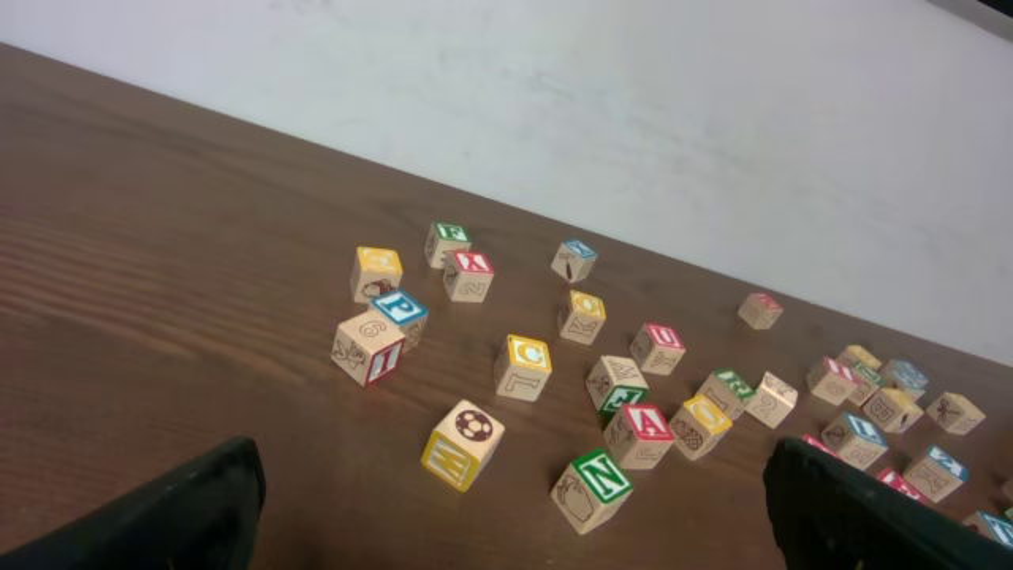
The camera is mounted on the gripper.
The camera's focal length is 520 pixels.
[request] gripper aperture needed for the ball-picture block (cm)?
[reply] 3.2
[request] Could you estimate how far the ball-picture block is from the camera (cm)?
[reply] 26.6
